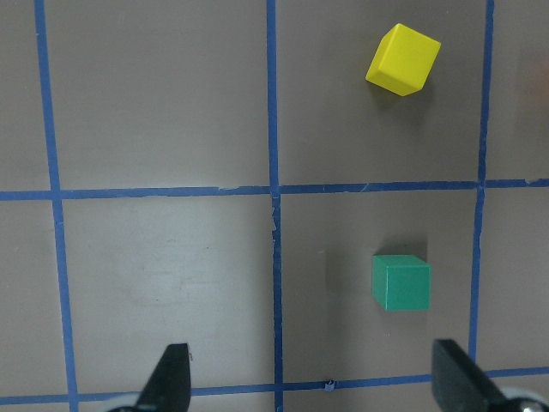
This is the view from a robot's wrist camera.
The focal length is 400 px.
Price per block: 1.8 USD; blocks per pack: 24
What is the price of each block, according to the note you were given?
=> Each block costs 1.8 USD.
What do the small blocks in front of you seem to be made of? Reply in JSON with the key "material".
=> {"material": "plastic"}
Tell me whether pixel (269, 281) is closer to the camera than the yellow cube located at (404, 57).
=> no
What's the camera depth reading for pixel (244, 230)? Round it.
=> about 18 in
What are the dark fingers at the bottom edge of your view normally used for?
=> They are normally used for gripping and holding objects.
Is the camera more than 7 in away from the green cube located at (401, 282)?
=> yes
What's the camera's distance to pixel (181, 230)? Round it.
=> about 18 in
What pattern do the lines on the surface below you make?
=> A blue grid
